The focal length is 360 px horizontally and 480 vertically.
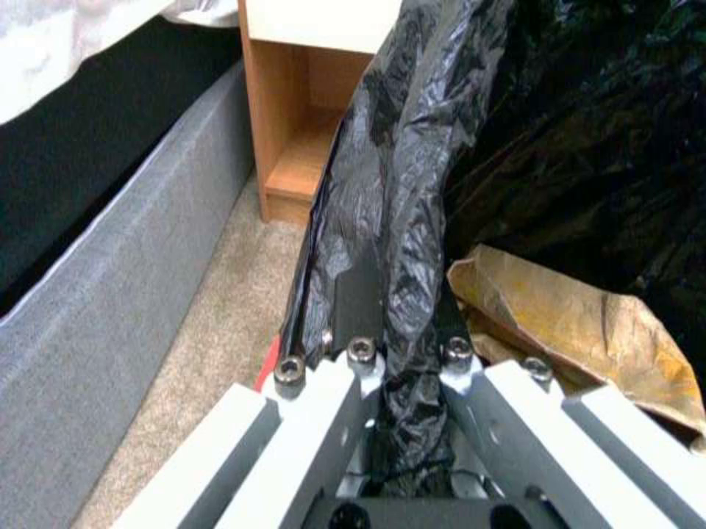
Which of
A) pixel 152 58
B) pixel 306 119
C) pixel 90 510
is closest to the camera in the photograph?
pixel 90 510

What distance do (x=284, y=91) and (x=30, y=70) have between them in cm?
48.5

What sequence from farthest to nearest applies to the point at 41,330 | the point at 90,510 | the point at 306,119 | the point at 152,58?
the point at 306,119
the point at 152,58
the point at 90,510
the point at 41,330

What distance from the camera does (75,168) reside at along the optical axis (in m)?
0.394

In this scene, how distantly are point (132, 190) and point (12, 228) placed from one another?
5.78 inches

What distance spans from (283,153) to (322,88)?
21.0cm

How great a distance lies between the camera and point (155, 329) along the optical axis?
1.616 feet

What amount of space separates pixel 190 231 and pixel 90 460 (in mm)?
270

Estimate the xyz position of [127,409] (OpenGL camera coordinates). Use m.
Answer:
(-0.288, -0.140, -0.451)

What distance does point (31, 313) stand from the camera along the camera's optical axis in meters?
0.344

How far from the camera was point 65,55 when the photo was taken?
0.317 meters

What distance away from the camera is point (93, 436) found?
0.402 metres

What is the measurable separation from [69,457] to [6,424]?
82mm

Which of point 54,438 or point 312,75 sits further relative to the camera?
point 312,75

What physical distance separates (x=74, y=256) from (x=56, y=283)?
3.1cm

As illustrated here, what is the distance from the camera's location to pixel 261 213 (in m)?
0.724

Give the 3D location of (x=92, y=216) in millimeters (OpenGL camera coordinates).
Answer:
(-319, 44, -431)

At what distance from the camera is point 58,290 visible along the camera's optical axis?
364mm

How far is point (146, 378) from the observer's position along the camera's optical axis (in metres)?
0.482

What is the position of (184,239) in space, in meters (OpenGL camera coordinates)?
(-0.261, 0.029, -0.550)

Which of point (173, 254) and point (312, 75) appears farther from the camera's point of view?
point (312, 75)

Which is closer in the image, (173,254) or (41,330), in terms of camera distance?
(41,330)

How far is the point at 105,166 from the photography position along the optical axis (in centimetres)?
43.7
